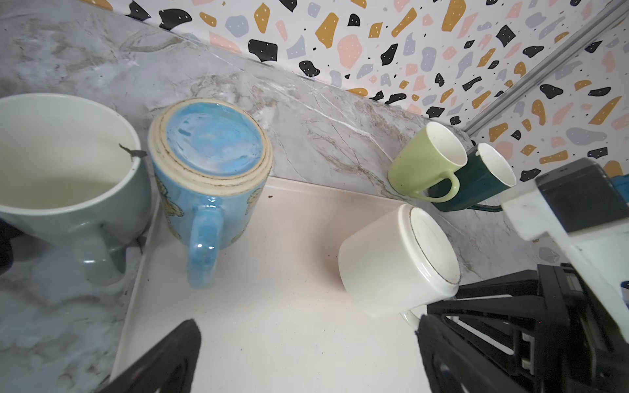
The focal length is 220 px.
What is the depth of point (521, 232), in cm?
14.2
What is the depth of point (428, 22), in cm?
43.6
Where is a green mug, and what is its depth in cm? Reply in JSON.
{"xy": [433, 156], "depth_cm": 32.6}
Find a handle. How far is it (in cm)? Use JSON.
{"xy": [206, 232], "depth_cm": 14.4}
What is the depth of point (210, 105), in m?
0.17
